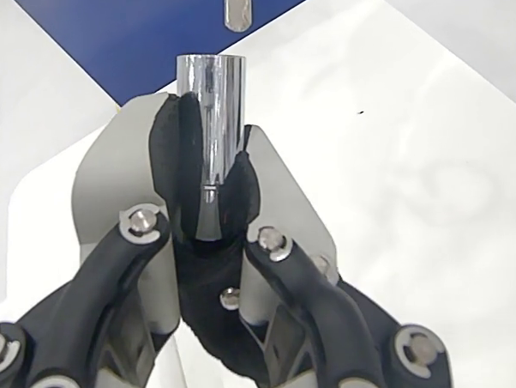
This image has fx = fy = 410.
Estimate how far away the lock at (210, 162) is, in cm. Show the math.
Physical size ≈ 4.9 cm
Edges: (210, 55), (210, 240)
Size in the image = 240 − 55 = 185 px
Depth = focal length × physical size / size in the image = 410 × 4.9 / 185 = 10.9 cm
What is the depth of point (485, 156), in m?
0.358
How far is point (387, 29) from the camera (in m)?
0.487
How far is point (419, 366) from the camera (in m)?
0.068
